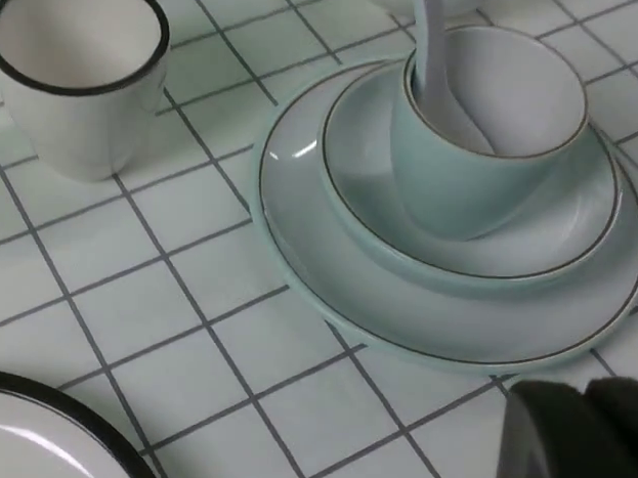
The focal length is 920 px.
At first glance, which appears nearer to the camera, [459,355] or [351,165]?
[459,355]

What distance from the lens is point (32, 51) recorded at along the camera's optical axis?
397 millimetres

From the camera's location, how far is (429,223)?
1.393ft

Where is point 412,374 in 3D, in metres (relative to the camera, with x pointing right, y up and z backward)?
(0.039, -0.057, -0.401)

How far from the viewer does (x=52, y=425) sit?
343mm

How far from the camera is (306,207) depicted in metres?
0.427

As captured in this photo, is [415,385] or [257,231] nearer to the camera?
[415,385]

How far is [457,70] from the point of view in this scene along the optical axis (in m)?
0.409

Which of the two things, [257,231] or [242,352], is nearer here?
[242,352]

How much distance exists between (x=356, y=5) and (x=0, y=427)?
32.3 cm

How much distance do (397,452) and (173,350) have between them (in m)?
0.100

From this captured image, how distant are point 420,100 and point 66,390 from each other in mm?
189

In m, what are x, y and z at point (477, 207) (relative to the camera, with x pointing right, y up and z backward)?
(0.066, 0.013, -0.395)

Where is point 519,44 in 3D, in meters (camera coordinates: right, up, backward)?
(0.085, 0.083, -0.404)

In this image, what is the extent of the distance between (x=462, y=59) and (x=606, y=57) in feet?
0.568

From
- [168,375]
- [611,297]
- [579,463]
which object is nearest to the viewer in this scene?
[579,463]

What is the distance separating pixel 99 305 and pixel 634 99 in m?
0.315

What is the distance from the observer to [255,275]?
41.8cm

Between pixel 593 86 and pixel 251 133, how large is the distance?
19.6 cm

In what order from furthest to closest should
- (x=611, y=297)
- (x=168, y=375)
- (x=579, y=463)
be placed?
(x=611, y=297), (x=168, y=375), (x=579, y=463)

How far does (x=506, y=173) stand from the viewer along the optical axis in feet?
1.202

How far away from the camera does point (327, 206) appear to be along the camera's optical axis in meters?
0.430

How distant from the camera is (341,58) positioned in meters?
0.515
